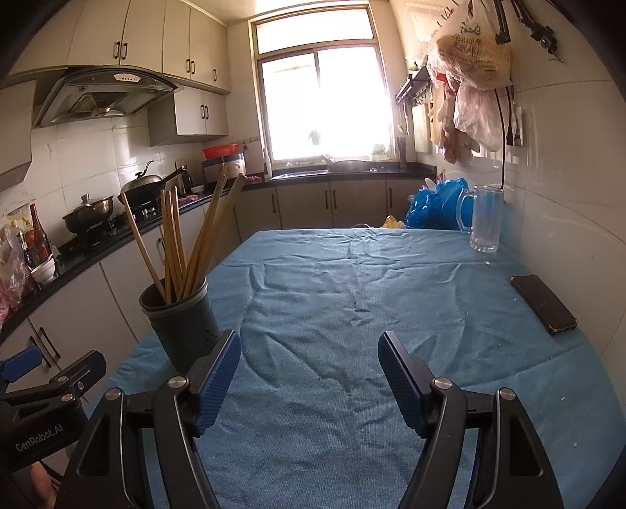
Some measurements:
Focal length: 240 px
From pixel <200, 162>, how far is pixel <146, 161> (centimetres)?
about 65.7 cm
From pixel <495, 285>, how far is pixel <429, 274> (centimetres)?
about 13.5 cm
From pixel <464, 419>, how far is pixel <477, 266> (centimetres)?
about 46.2 cm
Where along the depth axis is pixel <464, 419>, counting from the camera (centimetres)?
about 5.2 cm
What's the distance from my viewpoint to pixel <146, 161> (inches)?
about 52.9 in
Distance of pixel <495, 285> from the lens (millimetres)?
about 338 mm
